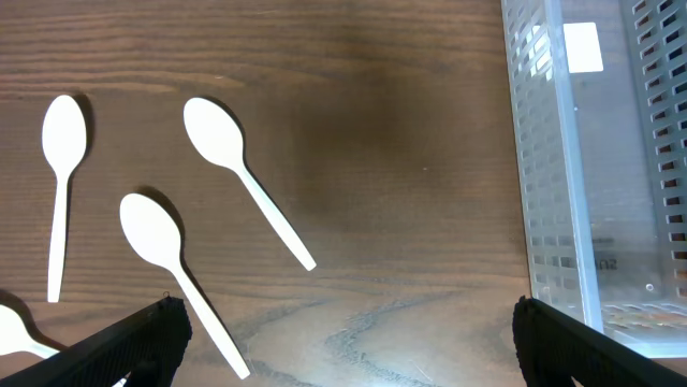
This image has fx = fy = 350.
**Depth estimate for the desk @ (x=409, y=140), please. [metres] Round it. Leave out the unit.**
0.29

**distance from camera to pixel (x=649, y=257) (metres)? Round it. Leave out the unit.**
0.27

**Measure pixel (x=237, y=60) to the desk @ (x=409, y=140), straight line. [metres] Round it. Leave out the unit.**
0.17

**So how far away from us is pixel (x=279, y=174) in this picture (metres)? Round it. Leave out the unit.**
0.29

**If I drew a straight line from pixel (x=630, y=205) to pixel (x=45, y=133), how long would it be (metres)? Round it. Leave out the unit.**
0.49

